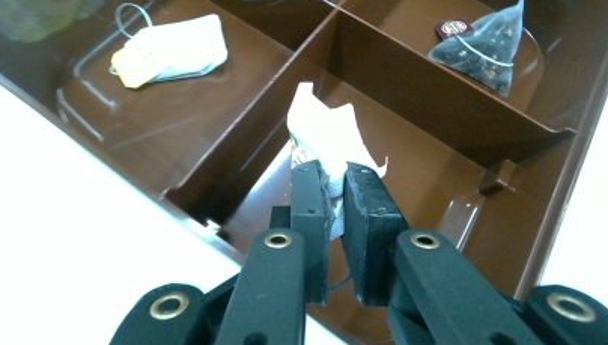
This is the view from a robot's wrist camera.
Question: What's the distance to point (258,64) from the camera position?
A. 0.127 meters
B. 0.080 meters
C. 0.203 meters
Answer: C

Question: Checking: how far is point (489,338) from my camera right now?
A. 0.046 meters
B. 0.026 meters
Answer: A

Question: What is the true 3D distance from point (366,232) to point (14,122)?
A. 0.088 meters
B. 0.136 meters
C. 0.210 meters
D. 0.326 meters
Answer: C

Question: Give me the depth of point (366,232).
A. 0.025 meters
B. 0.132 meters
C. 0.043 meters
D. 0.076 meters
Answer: D

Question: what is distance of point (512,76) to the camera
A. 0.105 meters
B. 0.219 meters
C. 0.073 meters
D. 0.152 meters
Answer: B

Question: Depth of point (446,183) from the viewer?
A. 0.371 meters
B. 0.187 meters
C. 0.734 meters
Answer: B

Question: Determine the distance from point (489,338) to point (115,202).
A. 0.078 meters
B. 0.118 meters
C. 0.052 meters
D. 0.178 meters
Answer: D

